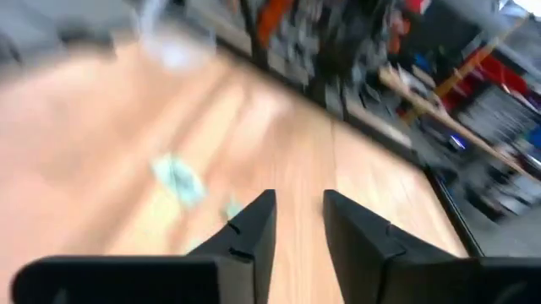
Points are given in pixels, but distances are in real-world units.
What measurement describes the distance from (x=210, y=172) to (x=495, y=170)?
3.314 m

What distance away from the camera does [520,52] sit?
11.732 feet

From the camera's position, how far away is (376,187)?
510 millimetres

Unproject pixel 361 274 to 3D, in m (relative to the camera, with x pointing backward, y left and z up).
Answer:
(-0.069, -0.023, -0.031)

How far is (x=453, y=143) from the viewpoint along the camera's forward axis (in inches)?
132.86

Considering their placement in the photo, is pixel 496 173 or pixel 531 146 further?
pixel 496 173

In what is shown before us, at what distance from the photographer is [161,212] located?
24.9cm

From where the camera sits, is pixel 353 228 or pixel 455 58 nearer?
pixel 353 228

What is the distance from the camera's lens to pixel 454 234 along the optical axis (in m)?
0.536

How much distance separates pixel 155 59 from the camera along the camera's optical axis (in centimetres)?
42.2

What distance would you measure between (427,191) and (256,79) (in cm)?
46.3

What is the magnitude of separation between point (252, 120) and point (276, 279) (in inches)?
10.06

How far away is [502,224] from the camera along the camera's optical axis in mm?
2771

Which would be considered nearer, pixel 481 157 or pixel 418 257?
pixel 418 257

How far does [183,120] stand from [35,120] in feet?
0.494

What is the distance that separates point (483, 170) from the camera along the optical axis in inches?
108.89

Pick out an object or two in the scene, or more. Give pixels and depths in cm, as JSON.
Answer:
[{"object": "packet", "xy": [178, 179], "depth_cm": 28.5}]

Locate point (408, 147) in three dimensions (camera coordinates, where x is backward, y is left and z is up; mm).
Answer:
(-700, -357, 14)
